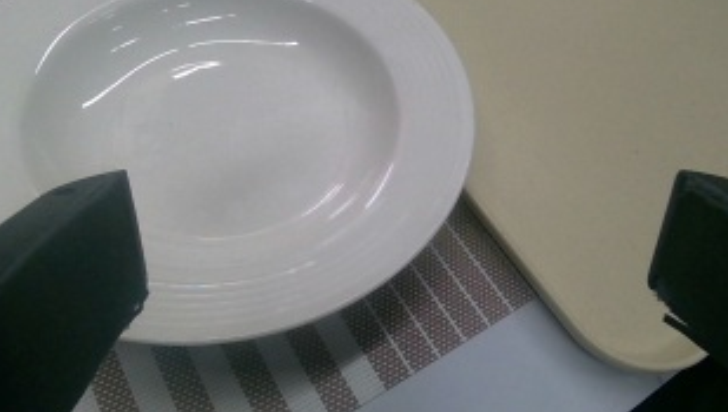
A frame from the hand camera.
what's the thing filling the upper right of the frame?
It's a flat cream-coloured tray or board with a rounded corner.
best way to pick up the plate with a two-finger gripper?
Pinch the rim, keep it level
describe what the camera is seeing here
A shiny white plate with a wide rim sits on a striped placemat beside a cream tray or board, with two dark gripper fingers at the sides of the view.
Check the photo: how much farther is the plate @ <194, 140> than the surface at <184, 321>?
Close to 6.8 centimeters.
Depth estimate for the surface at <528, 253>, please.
I'd estimate 22.0 centimeters.
